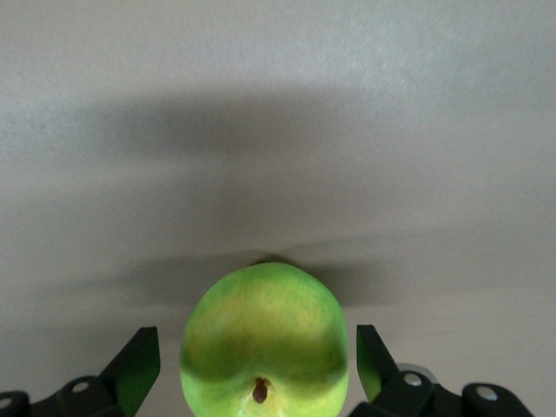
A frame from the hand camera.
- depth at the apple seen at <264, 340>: 134 mm.
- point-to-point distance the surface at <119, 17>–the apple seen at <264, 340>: 158 mm.
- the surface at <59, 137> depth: 172 mm.
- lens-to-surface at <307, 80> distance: 159 mm.
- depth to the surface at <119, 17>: 154 mm.
